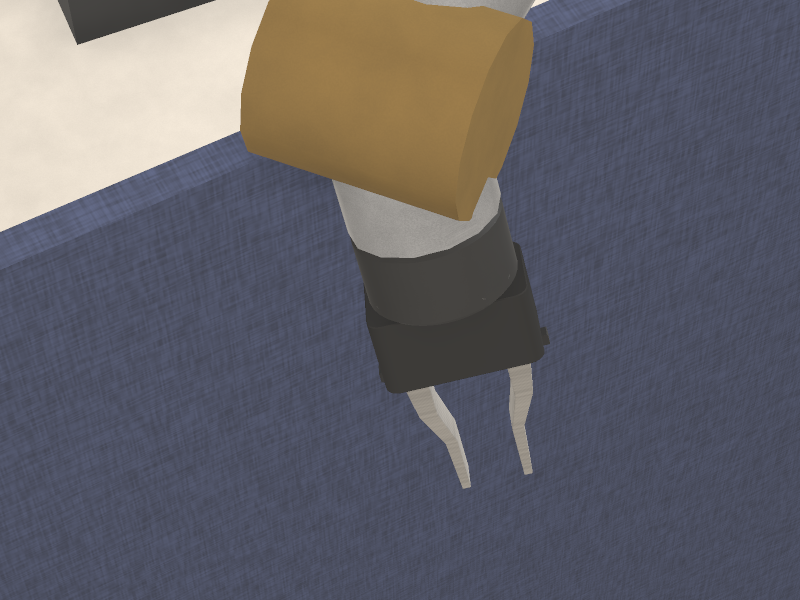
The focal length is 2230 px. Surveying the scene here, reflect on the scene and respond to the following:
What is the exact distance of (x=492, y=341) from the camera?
1.074 meters

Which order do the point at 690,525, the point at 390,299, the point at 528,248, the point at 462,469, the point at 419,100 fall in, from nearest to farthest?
1. the point at 419,100
2. the point at 390,299
3. the point at 462,469
4. the point at 528,248
5. the point at 690,525

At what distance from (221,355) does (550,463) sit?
365 millimetres

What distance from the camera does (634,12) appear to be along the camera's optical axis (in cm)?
112.1

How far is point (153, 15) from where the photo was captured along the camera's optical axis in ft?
4.956

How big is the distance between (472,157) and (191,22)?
1.849ft

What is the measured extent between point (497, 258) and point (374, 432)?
0.296m

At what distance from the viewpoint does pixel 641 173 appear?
1.246 m

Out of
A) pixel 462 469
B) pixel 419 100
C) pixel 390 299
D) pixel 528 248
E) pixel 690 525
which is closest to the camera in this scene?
pixel 419 100

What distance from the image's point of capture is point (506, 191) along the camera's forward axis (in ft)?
3.907

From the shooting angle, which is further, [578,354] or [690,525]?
[690,525]

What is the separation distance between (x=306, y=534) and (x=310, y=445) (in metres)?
0.103

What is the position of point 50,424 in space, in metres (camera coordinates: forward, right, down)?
(1.146, -0.180, 0.064)

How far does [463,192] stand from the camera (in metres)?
0.997

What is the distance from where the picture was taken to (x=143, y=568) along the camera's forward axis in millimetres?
1311

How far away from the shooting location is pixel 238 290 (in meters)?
1.137

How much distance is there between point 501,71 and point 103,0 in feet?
1.817

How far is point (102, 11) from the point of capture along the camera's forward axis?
4.880 feet

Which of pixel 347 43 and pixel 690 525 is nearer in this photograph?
pixel 347 43

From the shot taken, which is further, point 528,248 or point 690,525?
point 690,525

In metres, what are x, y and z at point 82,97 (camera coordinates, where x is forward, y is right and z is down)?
(1.478, -0.210, -0.134)

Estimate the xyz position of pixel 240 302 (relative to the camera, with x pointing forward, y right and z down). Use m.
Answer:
(1.147, -0.082, 0.001)

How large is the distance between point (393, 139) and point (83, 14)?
1.830 ft
